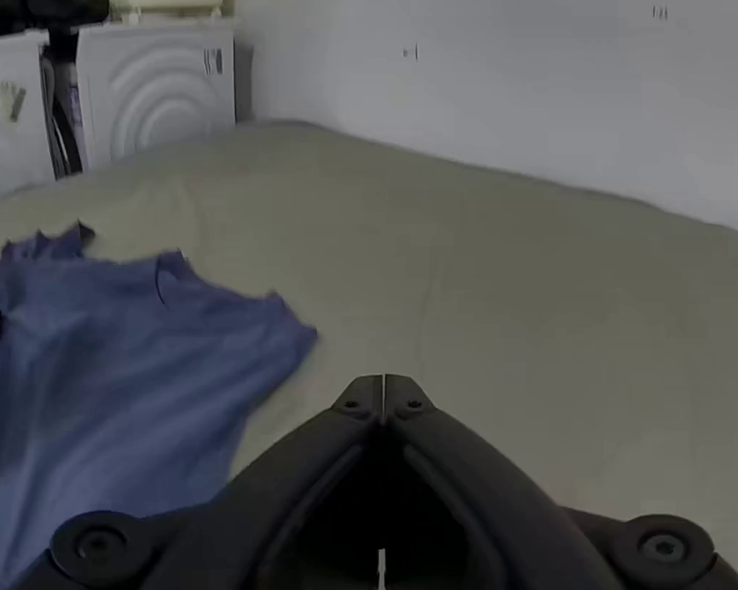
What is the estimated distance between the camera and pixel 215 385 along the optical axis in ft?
1.162

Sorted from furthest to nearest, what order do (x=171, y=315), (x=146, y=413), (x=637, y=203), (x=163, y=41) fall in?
1. (x=163, y=41)
2. (x=637, y=203)
3. (x=171, y=315)
4. (x=146, y=413)

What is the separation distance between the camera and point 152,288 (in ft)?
1.490

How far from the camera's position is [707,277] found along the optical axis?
53.3 centimetres

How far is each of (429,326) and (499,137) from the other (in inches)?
29.11

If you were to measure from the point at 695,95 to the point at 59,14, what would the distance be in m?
1.576

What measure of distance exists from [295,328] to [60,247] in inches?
15.55

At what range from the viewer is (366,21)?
0.985m

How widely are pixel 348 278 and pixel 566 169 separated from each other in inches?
28.64

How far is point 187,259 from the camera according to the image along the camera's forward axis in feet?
1.682

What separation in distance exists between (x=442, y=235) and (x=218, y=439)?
442mm

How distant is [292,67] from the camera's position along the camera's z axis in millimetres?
1184

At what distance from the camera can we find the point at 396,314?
45.5cm

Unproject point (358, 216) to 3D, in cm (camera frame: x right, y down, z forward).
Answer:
(-1.7, -12.7, 66.0)

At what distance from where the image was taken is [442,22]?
2.903ft

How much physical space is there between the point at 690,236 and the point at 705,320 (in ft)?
1.126

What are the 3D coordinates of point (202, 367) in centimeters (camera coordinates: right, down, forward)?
(-15.5, 7.3, 36.8)

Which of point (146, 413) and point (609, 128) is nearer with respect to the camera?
point (146, 413)

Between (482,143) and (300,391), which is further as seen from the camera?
(482,143)

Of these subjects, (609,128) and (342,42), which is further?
(342,42)

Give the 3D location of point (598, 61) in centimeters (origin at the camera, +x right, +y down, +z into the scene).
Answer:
(54.7, -52.4, 74.8)

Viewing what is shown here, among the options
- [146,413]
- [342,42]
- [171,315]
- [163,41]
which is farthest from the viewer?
[342,42]

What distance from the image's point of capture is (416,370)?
38.7cm
